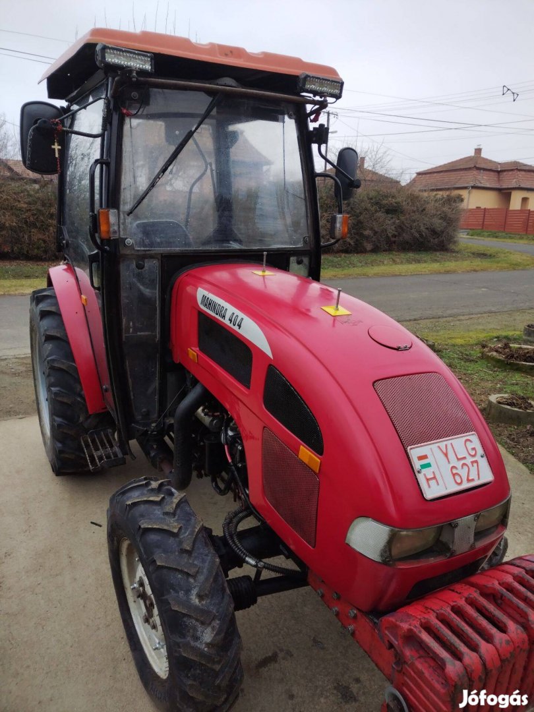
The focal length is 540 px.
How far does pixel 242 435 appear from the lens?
7.13 ft

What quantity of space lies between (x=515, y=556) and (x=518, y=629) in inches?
65.6

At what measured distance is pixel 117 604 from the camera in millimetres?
2580

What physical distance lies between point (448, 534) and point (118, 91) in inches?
88.2

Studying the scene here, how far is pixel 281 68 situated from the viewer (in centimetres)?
269

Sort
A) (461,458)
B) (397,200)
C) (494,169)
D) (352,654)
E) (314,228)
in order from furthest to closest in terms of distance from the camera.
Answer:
(494,169) > (397,200) > (314,228) > (352,654) > (461,458)

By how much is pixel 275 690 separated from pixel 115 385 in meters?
1.61

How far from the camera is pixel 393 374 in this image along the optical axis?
1830 mm

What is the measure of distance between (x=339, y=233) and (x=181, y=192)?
3.35ft

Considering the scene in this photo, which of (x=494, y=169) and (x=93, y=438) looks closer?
(x=93, y=438)

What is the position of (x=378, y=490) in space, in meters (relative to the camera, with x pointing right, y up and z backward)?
(0.33, -0.39, -1.58)

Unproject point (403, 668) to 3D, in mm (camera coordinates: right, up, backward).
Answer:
(378, -863, -1494)

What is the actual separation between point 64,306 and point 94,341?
35 centimetres

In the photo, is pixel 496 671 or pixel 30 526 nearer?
pixel 496 671

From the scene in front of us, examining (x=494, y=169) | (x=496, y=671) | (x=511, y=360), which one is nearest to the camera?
(x=496, y=671)

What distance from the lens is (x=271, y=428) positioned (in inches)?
77.2

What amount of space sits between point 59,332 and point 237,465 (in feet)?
5.28

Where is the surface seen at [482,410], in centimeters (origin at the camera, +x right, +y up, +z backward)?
(190, -48, -476)

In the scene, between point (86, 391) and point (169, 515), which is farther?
point (86, 391)

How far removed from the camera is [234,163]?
9.16ft

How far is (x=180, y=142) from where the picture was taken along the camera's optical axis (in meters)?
2.59

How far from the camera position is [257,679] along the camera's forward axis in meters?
2.21

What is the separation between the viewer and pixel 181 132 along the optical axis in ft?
8.62
